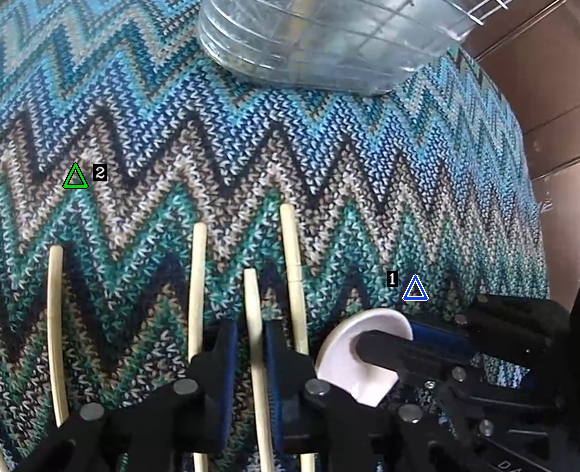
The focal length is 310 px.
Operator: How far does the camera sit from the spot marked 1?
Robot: It's 16cm away.
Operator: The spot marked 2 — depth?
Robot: I'd estimate 10cm.
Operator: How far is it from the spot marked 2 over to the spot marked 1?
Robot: 18cm or so.
